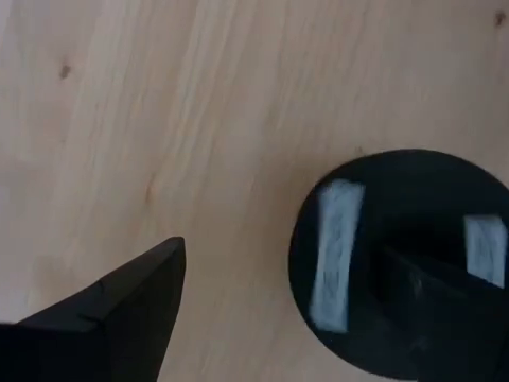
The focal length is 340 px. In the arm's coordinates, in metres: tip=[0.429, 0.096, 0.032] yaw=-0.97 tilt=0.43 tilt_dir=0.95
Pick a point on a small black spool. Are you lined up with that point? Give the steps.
Small black spool: pixel (427, 189)
Spot straight below the gripper: (285, 246)
Error right in the image ≈ 0.045 m
Error up in the image ≈ 0.020 m
Image right, in the arm's axes = (cos(yaw), sin(yaw)) = (cos(-0.97), sin(-0.97)) = (0.565, -0.825)
Image up, in the arm's axes = (-sin(yaw), cos(yaw)) = (0.825, 0.565)
Move = error right * image right + error up * image up = 0.045 * (0.565, -0.825) + 0.020 * (0.825, 0.565) = (0.042, -0.026) m
Goal = tip + move = (0.429, 0.096) + (0.042, -0.026) = (0.471, 0.070) m
Distance to move = sqrt(0.042^2 + (-0.026)^2) = 0.049 m
Lined up (within 0.02 m)? 0.049 >= 0.02, so no
